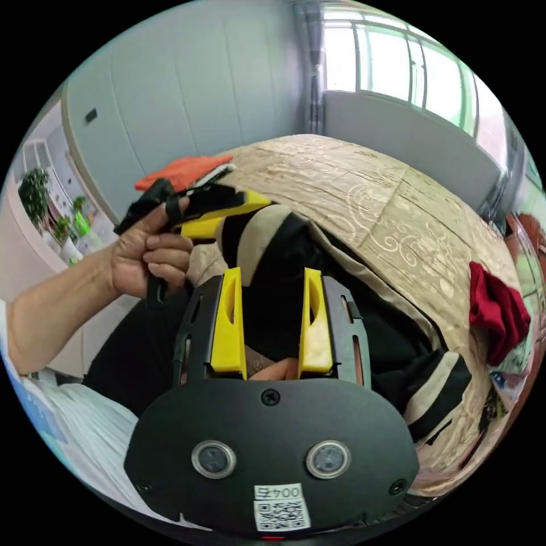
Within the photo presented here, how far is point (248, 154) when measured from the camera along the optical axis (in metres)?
1.162

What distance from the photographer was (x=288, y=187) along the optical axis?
2.547ft

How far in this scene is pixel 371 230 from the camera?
1.886 feet

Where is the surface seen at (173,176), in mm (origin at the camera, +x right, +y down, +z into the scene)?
(-616, -618, 736)

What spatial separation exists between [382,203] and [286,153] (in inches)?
36.32

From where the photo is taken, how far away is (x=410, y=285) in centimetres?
43.9

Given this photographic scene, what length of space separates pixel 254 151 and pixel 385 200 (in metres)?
1.210

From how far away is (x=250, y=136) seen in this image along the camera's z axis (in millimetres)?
1951

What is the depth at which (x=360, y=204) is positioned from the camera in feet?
2.210

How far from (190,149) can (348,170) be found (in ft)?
6.648

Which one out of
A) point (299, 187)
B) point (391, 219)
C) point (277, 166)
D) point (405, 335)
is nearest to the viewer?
point (405, 335)

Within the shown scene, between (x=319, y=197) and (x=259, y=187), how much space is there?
33.4 cm

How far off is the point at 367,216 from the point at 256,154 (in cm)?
111.1

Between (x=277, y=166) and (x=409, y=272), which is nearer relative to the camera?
(x=409, y=272)

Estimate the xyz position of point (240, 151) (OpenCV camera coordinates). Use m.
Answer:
(-0.335, -1.214, 1.236)

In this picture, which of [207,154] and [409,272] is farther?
[207,154]

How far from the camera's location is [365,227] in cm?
58.6

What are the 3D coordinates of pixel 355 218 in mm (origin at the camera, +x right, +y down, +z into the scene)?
(348, -262, 617)

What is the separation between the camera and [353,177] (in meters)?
0.839

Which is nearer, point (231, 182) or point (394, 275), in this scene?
point (394, 275)

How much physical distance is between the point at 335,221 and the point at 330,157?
897 millimetres

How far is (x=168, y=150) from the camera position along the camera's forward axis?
4.458 ft

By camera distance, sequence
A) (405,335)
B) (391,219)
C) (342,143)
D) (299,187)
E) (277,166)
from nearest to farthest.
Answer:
(405,335)
(391,219)
(299,187)
(277,166)
(342,143)
